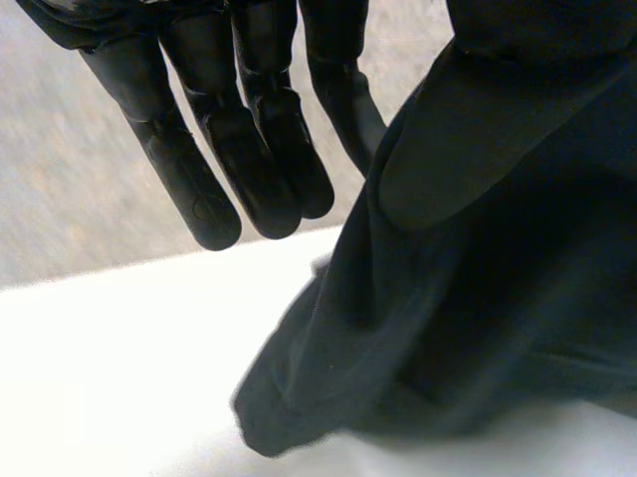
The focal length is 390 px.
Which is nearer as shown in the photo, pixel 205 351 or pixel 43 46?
pixel 205 351

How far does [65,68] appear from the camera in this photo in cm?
53.0

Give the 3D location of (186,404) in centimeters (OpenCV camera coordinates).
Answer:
(-8.8, 10.8, 25.7)

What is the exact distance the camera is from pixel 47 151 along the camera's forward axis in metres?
0.545

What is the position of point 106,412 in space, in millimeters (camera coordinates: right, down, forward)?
(-142, 114, 258)

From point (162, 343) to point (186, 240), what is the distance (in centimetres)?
31.4

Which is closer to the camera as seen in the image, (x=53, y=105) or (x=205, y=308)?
(x=205, y=308)

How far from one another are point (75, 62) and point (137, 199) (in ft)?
0.662

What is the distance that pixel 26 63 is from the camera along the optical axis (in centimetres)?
51.5

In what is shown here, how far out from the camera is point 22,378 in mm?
310

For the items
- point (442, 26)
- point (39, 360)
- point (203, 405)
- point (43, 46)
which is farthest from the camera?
point (442, 26)

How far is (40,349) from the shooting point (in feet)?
1.173

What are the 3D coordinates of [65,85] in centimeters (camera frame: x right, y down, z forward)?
(-35.1, -21.6, 53.4)

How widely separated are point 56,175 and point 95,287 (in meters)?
0.178

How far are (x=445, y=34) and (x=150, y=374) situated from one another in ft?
2.337

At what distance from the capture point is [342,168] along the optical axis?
0.692 m

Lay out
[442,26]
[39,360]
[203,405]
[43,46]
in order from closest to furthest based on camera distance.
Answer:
1. [203,405]
2. [39,360]
3. [43,46]
4. [442,26]

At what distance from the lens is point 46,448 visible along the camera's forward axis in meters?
0.233

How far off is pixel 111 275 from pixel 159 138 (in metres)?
0.527

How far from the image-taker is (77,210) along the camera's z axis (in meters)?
0.574

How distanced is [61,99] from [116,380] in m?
0.438

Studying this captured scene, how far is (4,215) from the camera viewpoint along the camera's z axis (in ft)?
1.791
